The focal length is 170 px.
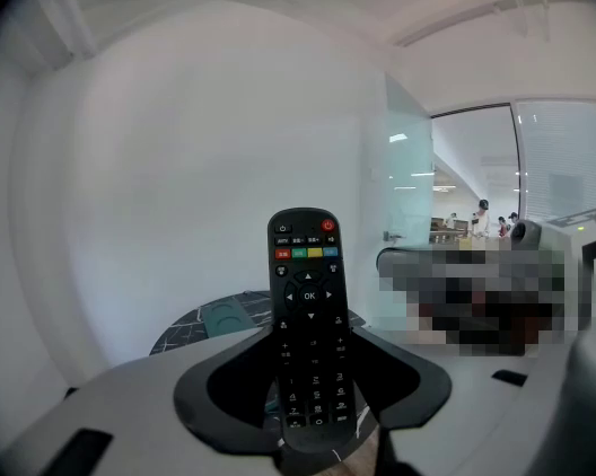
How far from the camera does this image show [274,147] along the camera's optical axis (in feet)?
2.549

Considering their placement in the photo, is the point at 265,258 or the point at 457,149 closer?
the point at 265,258

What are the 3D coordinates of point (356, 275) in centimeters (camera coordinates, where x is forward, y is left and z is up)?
(113.9, -40.8, -26.8)

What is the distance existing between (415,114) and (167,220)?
6.314ft

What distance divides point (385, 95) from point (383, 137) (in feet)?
1.151

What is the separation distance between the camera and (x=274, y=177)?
80.5 cm

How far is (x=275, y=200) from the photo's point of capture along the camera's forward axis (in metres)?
0.827

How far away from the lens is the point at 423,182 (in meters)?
1.244

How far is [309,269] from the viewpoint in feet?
0.319

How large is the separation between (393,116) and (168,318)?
1874mm

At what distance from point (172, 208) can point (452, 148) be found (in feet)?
11.166

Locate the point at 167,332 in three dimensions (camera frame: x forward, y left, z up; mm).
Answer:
(502, 489, -343)

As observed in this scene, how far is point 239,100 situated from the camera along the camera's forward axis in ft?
2.177

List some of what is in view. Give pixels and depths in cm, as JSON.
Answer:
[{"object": "remote control", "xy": [308, 327], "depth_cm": 8.9}]

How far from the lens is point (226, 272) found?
2.565 ft

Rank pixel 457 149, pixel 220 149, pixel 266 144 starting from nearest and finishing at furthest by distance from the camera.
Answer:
pixel 220 149, pixel 266 144, pixel 457 149

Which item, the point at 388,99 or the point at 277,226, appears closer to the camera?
the point at 277,226

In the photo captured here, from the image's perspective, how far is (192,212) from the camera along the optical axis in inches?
26.87
